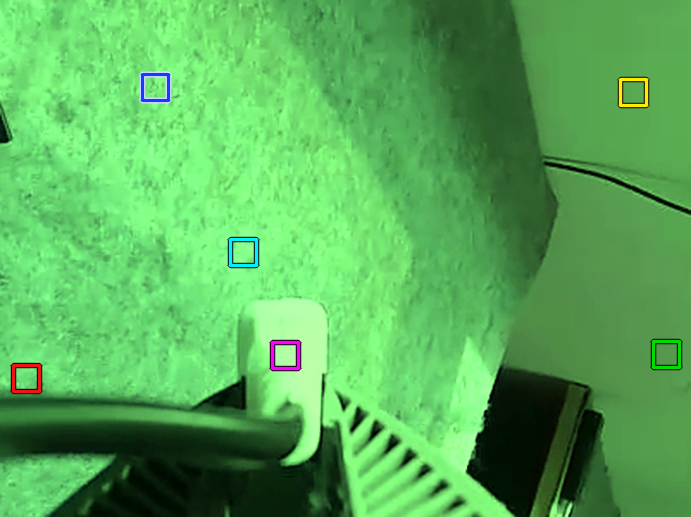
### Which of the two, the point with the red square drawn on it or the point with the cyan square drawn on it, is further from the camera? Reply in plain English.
The point with the cyan square drawn on it sits farther back.

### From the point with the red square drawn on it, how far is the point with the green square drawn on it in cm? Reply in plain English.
approx 76.7 centimetres

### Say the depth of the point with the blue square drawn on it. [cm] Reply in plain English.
Its depth is about 24.8 centimetres.

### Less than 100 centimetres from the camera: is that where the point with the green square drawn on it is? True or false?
True.

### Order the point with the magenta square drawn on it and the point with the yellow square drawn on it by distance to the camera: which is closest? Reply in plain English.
The point with the magenta square drawn on it is the nearer one.

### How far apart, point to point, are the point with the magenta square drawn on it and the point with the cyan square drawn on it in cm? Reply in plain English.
approx 19.6 centimetres

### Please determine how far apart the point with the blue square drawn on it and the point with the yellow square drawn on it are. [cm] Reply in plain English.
I get 39.3 centimetres.

